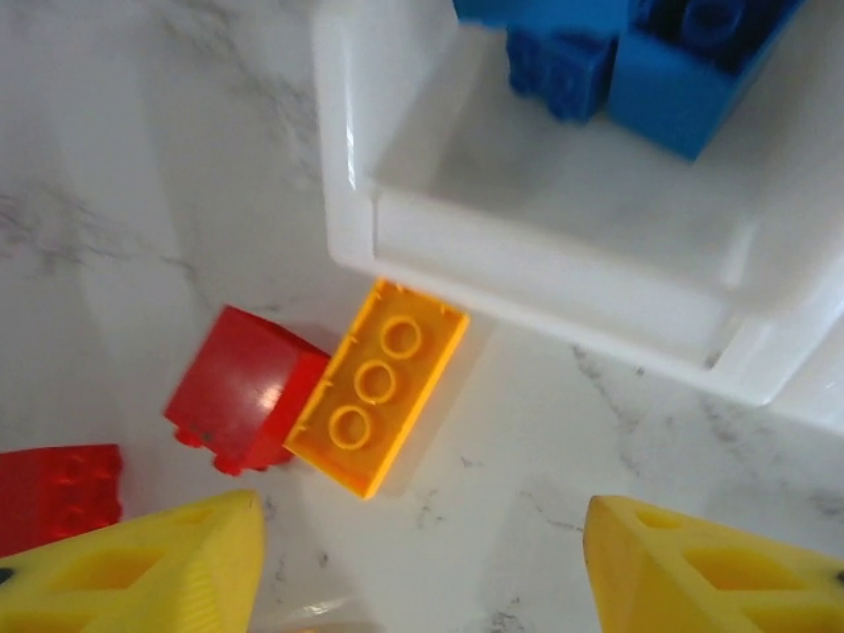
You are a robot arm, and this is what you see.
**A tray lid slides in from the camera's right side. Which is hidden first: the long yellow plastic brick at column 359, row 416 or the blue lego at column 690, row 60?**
The blue lego

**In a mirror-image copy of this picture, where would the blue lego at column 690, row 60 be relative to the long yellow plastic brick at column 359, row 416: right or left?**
Left

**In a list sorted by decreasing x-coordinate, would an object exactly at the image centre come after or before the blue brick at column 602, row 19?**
After

